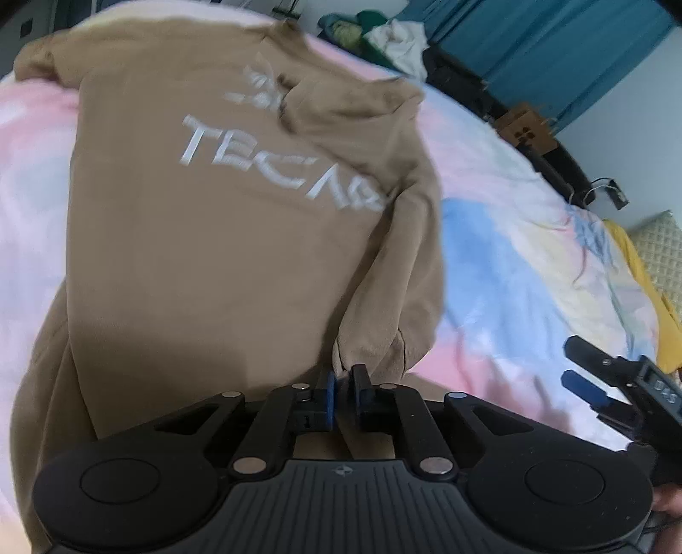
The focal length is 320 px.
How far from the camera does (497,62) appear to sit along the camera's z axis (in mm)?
1329

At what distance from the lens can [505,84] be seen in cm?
145.5

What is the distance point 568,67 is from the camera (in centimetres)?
128.7

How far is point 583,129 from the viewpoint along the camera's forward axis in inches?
53.93

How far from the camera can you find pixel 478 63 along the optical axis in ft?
4.397

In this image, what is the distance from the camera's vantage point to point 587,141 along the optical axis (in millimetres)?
1352

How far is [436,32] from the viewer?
1179 mm

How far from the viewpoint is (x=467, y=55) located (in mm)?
1298

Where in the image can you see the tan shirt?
(205, 239)
